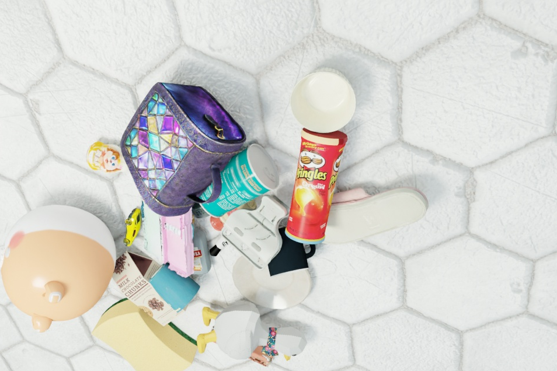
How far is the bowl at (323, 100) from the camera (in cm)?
96.2
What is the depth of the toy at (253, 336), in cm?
131.8
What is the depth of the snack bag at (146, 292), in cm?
135.7
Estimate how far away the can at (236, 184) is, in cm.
109.1
